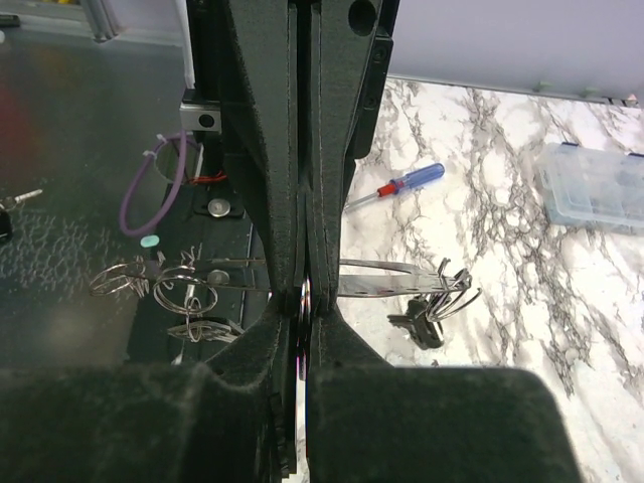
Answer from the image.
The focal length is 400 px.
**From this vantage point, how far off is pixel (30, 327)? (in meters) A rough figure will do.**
0.45 meters

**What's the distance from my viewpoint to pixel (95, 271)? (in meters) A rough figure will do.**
0.49 meters

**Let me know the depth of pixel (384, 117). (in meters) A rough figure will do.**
0.68 meters

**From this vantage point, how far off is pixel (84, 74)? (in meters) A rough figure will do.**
0.65 meters

